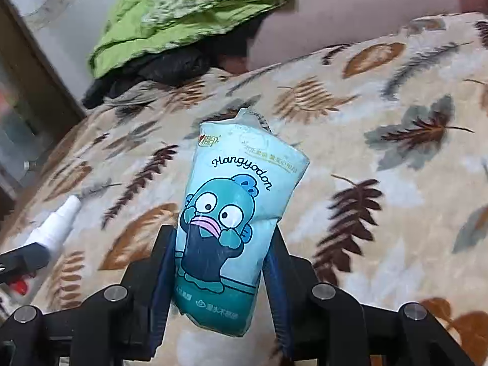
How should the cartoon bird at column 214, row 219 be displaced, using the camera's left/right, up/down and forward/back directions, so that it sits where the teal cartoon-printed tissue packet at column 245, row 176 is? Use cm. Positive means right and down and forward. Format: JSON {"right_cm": 1.1, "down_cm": -1.4, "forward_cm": 0.7}
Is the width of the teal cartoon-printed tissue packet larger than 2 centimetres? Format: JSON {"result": true}
